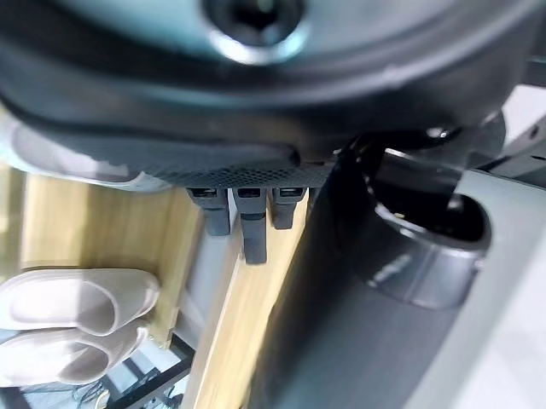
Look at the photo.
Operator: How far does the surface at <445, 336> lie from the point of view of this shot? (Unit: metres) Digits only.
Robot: 0.06
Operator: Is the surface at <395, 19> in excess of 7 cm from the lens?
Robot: no
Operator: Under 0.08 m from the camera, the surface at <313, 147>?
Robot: yes
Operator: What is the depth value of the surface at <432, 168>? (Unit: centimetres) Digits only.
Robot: 5
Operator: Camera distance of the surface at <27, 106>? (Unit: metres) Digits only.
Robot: 0.05
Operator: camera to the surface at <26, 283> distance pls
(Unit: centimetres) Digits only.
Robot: 30
